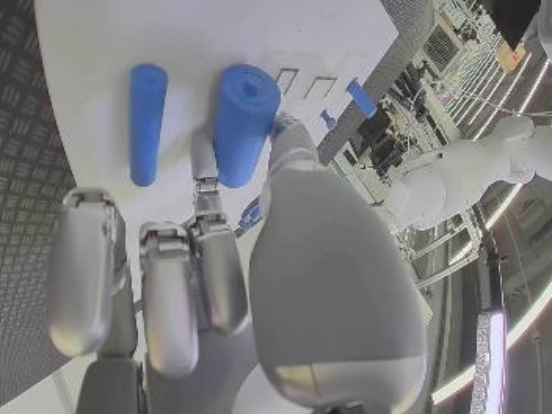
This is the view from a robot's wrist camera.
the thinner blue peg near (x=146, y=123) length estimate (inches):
2
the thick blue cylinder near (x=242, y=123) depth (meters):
0.10
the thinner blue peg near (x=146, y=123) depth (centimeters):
8
